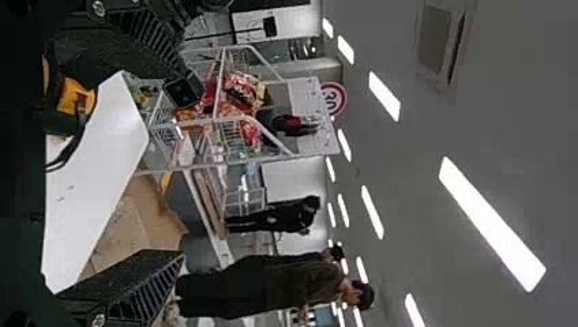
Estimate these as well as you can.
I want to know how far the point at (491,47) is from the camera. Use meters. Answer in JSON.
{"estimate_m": 2.135}

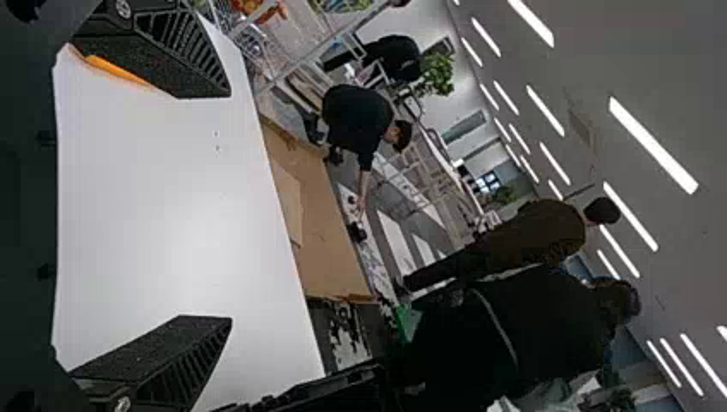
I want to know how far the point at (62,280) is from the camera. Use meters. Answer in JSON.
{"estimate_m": 0.326}

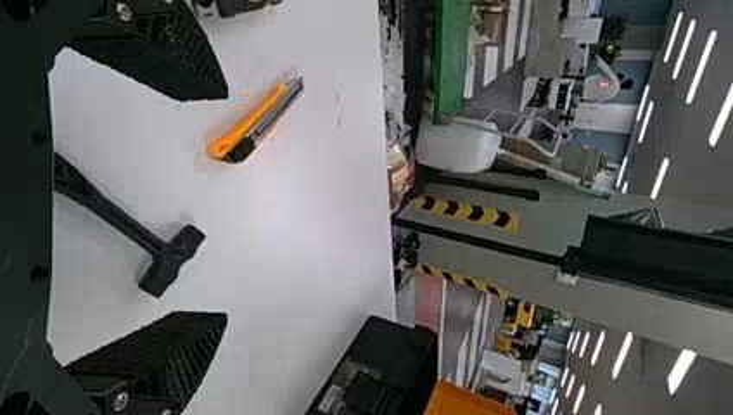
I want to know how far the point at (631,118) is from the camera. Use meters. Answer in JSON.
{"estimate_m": 9.814}

